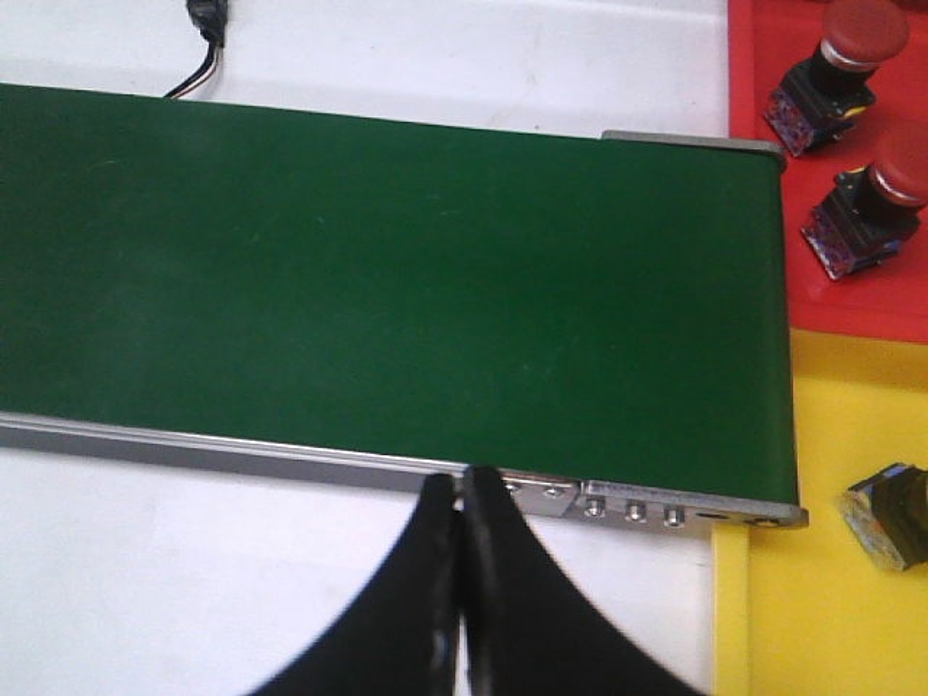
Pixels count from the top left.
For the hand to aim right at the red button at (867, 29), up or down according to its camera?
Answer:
Up.
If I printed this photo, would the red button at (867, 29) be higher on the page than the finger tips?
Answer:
Yes.
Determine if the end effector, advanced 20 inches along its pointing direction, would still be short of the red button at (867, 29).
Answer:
No.
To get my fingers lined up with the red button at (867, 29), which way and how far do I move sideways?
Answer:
7.1 inches right.
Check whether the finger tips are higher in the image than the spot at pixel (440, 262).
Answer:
No.
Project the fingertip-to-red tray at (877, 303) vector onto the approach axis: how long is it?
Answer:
9.4 inches.
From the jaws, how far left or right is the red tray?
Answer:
7.9 inches right.
